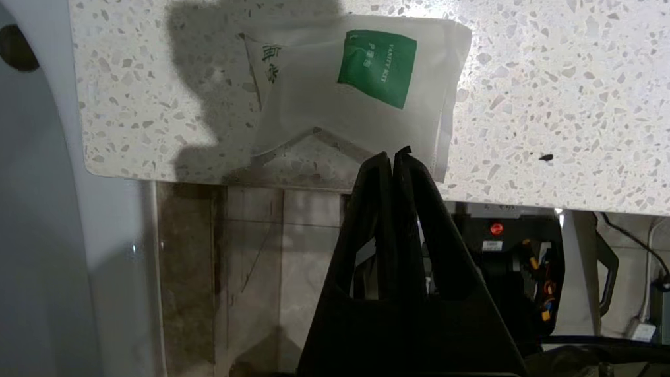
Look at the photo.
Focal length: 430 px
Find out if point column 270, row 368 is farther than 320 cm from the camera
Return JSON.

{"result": false}

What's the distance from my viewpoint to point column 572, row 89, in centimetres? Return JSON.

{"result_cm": 18.6}

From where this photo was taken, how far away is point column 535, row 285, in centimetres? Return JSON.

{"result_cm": 100.1}

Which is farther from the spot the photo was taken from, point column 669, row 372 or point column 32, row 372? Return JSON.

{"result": "point column 32, row 372"}

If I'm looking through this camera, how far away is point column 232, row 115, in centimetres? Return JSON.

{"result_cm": 19.4}

